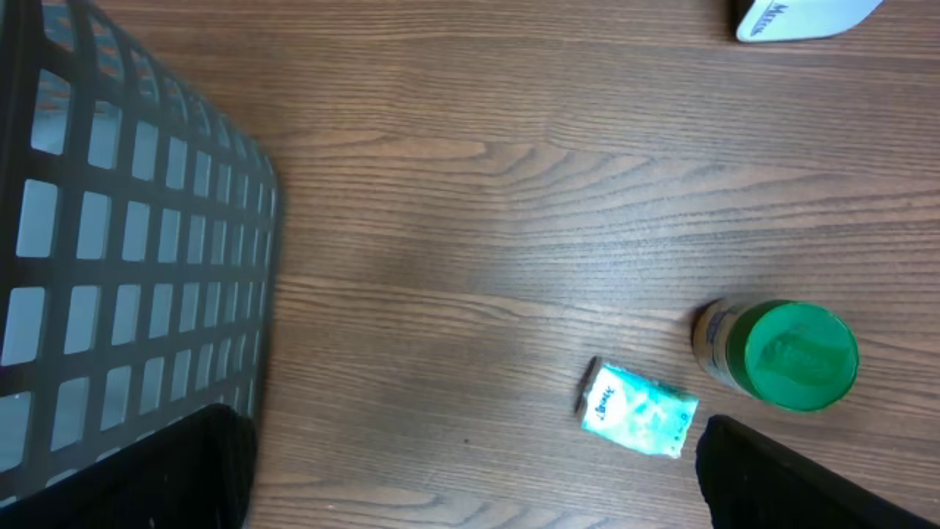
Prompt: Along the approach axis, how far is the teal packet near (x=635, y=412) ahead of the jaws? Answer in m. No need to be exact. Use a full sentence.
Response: Along where the gripper points, the separation between its tips and the teal packet near (x=635, y=412) is 0.19 m.

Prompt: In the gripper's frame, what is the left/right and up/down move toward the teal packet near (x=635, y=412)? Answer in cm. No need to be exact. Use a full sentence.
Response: The in-plane displacement from the gripper axis to the teal packet near (x=635, y=412) amounts to 12 cm right and 17 cm down.

